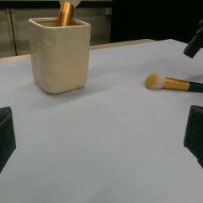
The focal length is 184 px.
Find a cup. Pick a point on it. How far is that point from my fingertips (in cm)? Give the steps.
Where the fingertips would meet: at (97, 113), depth ≈ 11.4 cm
Cup: at (58, 54), depth ≈ 26.9 cm
Ahead = object depth - fingertip depth = 26.9 - 11.4 = 15.5 cm
Right of the fingertips ≈ -4.3 cm
Down from the fingertips ≈ -7.6 cm
Total distance = √(ahead² + right² + down²) = √(15.5² + (-4.3)² + (-7.6)²) = 17.8 cm
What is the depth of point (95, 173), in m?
0.18
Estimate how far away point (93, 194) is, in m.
0.17
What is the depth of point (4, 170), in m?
0.18
